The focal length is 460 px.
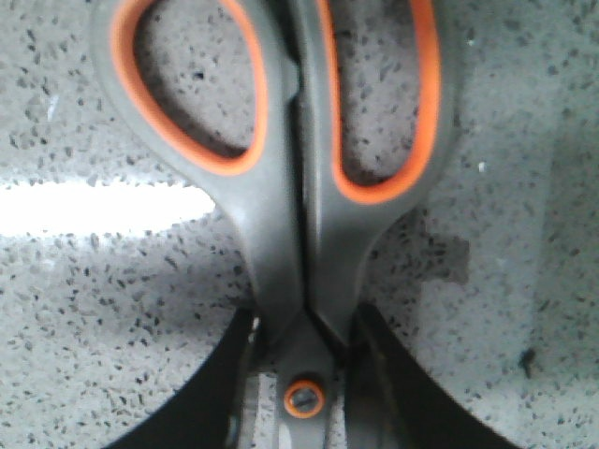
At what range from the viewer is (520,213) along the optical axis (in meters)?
0.122

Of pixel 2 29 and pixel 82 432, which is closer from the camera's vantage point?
pixel 2 29

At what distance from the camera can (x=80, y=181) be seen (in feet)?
0.374

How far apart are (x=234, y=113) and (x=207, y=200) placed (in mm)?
23

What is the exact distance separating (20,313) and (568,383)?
0.154 meters

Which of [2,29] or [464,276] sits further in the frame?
[464,276]

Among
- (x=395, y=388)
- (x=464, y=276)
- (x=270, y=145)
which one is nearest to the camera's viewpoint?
(x=395, y=388)

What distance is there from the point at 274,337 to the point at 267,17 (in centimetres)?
7.6

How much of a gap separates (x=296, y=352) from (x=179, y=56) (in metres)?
0.078

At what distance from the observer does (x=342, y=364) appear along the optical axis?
0.087 metres

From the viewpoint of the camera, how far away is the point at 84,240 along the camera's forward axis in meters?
0.118

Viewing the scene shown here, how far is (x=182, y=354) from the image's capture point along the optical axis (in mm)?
127

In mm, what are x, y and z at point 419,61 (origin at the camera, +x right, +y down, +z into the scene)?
(27, -36, 107)

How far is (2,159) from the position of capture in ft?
0.367

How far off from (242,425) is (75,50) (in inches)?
3.57

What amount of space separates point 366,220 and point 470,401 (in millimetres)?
68

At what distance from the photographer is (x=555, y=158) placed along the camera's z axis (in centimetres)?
11.9

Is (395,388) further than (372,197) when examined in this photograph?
No

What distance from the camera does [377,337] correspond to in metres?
0.097

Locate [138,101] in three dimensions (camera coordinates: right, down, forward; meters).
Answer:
(-0.037, -0.026, 0.105)

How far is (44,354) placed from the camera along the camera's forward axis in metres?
0.124

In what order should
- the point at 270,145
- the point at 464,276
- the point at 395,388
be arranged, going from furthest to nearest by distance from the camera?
the point at 464,276 > the point at 270,145 > the point at 395,388

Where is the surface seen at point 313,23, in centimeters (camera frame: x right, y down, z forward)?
(0.2, -4.2, 10.2)
